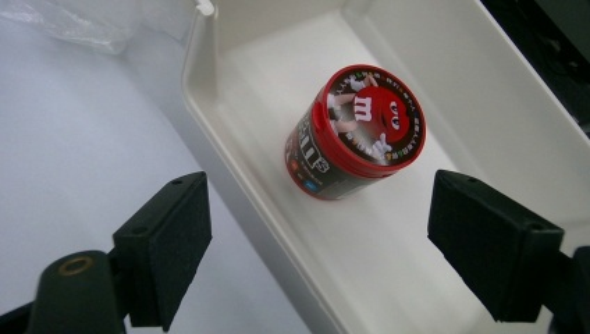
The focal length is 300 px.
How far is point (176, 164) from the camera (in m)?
0.200
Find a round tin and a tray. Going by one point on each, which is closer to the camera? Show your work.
Round tin: pixel (356, 137), depth ≈ 15.5 cm
Tray: pixel (368, 279), depth ≈ 21.7 cm
Comparison: 15.5 < 21.7
Answer: round tin
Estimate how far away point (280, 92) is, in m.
0.240
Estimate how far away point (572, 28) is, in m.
1.406
